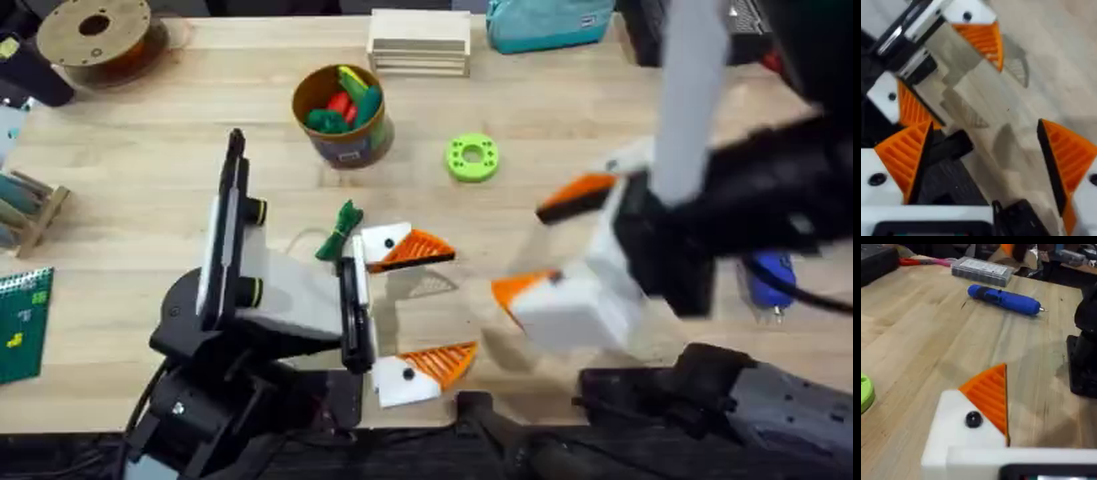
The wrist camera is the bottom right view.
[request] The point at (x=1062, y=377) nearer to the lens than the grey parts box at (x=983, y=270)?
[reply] Yes.
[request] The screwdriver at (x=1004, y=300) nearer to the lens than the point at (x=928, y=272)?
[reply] Yes.
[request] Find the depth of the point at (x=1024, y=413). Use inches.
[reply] 14 inches.
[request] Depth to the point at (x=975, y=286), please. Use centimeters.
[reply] 67 centimeters.
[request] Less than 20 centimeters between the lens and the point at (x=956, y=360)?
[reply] No.
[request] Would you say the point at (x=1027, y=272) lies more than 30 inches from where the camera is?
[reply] Yes.
